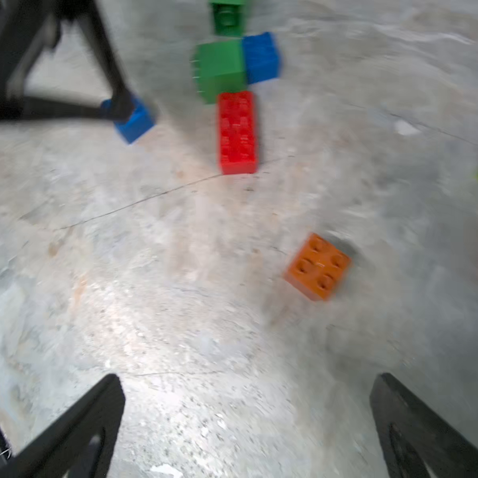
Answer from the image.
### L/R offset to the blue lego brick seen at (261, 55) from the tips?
0.016 metres right.

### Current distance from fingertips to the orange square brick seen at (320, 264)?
0.105 metres.

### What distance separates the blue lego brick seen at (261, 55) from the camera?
0.245 metres.

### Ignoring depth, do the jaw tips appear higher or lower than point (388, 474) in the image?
Higher.

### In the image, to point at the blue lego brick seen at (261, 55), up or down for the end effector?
Up.

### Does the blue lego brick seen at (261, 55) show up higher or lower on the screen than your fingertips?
Higher.

